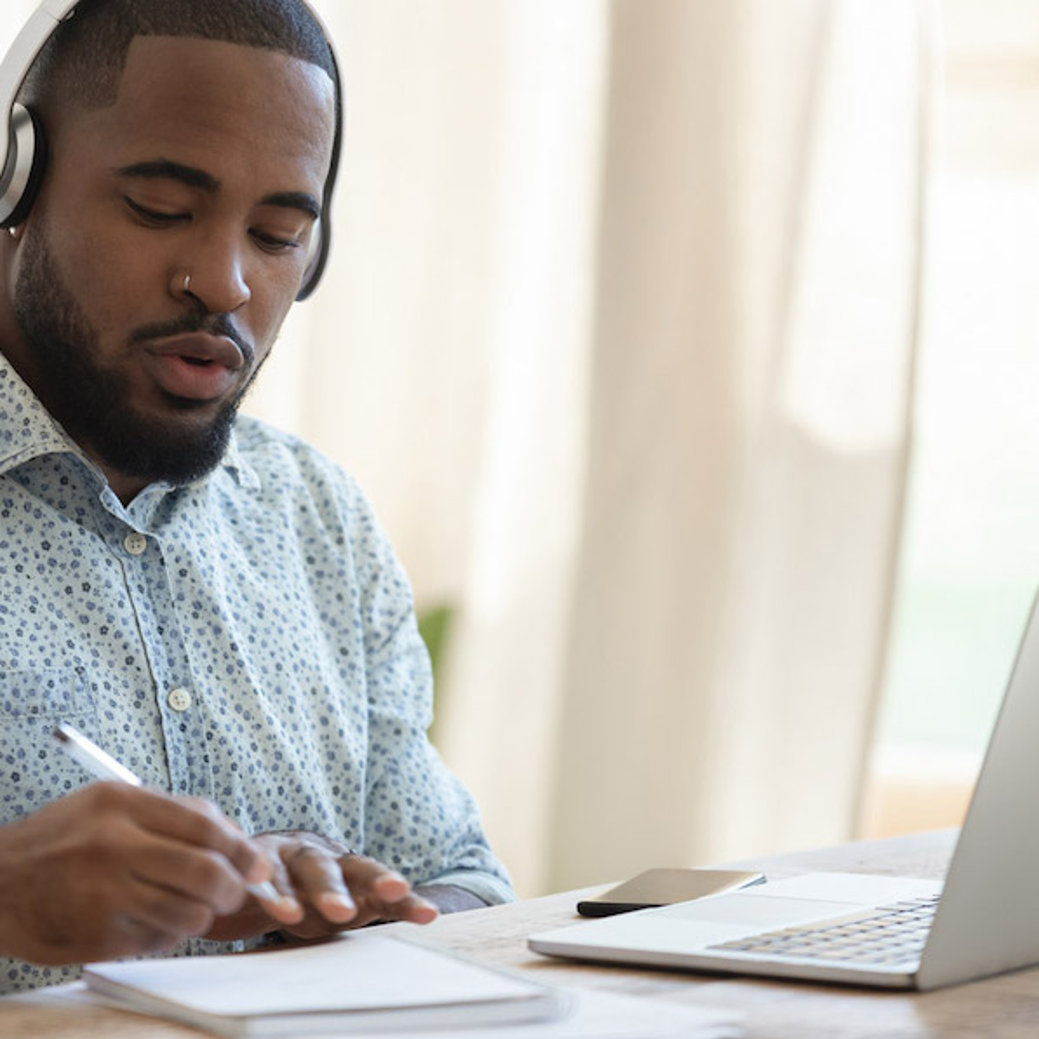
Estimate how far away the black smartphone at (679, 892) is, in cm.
160.4
